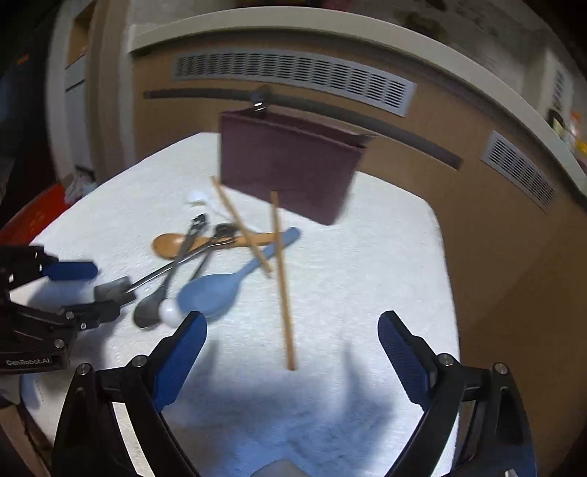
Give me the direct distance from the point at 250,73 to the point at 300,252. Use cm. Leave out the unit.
43
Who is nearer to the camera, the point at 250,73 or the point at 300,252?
point at 300,252
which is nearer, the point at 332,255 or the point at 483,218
point at 332,255
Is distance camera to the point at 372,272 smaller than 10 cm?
no
